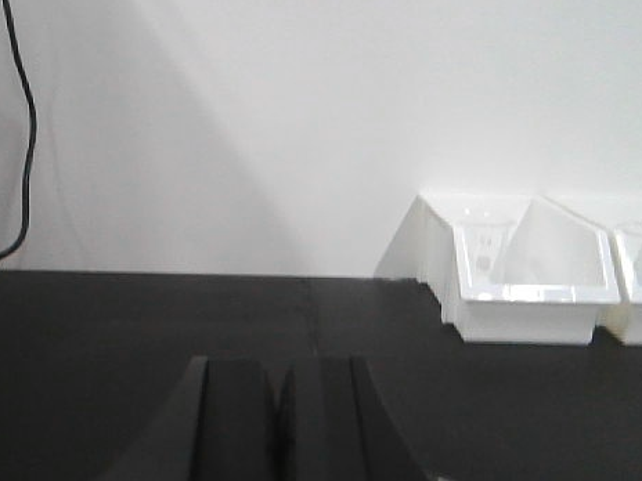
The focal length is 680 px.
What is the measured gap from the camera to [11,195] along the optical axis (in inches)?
32.90

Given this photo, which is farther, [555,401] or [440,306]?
[440,306]

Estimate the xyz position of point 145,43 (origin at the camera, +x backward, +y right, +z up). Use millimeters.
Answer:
(-804, -209, 236)

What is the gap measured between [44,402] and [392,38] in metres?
0.562

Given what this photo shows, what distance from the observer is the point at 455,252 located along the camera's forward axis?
2.275 ft

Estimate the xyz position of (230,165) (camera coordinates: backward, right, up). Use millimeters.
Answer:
(-849, -114, 95)

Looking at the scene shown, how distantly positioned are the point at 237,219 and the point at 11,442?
0.437 meters

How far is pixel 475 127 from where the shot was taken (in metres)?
0.861

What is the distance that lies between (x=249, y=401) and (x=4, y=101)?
2.684ft

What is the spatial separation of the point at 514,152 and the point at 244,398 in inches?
32.37

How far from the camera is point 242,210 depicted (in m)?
0.865

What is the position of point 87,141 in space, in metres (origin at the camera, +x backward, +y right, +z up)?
(-0.827, -0.288, 0.122)

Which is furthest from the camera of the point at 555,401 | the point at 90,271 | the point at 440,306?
the point at 90,271

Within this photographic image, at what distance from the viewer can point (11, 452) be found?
47.0cm

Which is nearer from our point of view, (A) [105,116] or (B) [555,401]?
(B) [555,401]

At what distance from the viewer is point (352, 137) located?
0.852m

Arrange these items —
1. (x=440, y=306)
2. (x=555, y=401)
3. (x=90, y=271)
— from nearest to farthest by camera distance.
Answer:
(x=555, y=401) → (x=440, y=306) → (x=90, y=271)

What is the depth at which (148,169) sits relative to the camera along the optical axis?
0.842 metres

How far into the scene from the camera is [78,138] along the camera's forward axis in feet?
2.706

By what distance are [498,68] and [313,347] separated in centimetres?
42.1

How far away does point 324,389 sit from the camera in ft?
0.340

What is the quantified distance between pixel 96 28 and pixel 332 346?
18.39 inches

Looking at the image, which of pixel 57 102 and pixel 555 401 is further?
pixel 57 102
